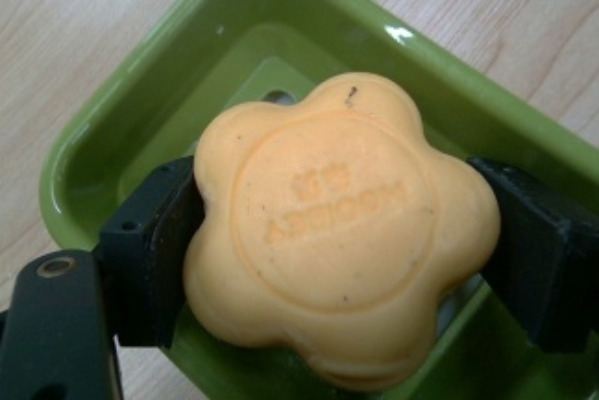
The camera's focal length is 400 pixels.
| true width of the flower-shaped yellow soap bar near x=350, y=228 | 5 centimeters |
